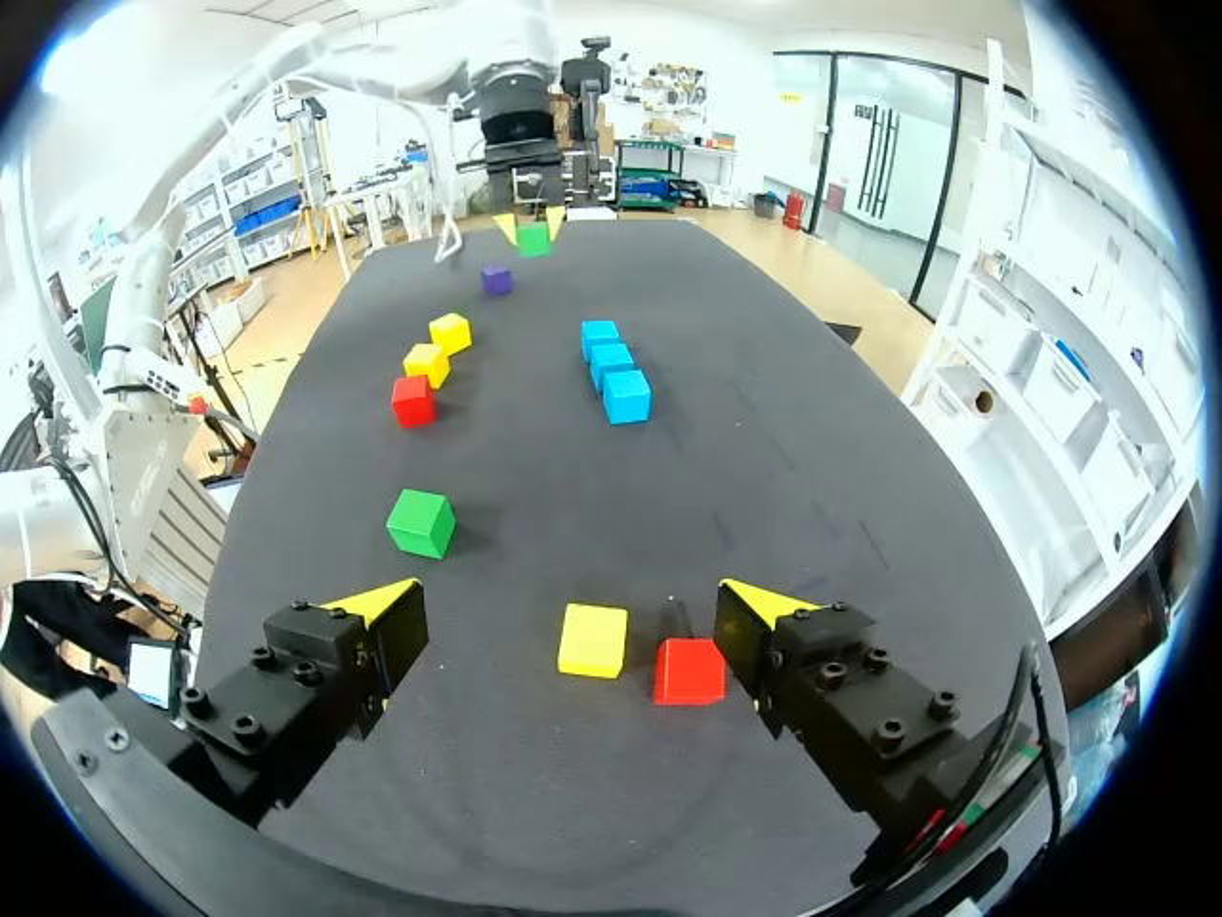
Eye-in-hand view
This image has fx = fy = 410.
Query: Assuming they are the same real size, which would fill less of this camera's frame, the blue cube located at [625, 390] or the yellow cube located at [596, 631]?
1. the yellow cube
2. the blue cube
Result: 2. the blue cube
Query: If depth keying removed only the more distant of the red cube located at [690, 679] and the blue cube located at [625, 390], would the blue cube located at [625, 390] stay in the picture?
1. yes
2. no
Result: 2. no
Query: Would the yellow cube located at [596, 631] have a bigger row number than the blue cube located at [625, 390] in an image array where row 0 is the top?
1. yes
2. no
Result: 1. yes
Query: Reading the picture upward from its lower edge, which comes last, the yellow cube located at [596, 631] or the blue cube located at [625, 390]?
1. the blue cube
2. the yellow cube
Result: 1. the blue cube
